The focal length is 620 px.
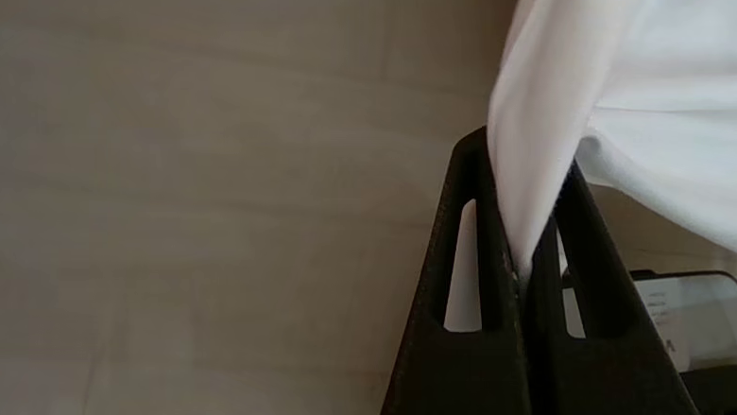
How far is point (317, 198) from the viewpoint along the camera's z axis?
80.0 centimetres

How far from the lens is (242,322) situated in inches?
30.63

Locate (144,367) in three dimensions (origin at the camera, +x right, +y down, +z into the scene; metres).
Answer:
(-0.253, 0.183, 0.761)

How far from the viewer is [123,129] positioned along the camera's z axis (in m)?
0.772

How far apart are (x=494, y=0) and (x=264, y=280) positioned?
0.507 metres

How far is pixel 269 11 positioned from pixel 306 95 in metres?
0.121

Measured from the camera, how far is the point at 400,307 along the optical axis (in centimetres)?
82.1

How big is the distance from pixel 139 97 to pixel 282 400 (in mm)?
406

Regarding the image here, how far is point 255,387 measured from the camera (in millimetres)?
779

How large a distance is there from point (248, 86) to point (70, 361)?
0.377 m

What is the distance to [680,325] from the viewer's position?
0.608 meters

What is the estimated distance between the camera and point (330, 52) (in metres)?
0.819

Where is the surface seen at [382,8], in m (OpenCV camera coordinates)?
(0.023, -0.275, 0.837)

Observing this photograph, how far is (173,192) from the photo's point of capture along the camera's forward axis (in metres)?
0.775

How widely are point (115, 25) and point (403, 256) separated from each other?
17.97 inches

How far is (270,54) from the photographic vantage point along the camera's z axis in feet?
2.645

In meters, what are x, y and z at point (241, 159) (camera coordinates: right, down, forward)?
(-0.152, -0.061, 0.790)

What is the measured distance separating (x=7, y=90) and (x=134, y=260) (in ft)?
0.793
